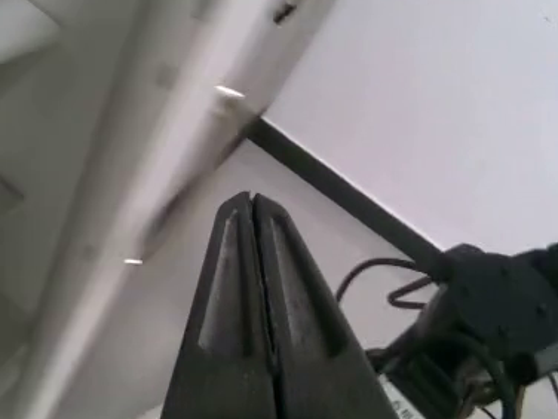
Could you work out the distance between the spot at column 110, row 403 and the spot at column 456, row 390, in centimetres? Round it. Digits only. 73
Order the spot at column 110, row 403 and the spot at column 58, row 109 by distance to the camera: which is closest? spot at column 58, row 109
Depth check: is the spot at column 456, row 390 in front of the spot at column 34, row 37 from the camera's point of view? Yes.
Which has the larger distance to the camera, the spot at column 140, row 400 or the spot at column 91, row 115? spot at column 140, row 400
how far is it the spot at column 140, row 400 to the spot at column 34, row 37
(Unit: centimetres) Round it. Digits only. 68
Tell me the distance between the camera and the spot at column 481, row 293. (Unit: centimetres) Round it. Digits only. 24
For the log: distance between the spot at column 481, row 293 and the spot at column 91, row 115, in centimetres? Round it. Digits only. 33
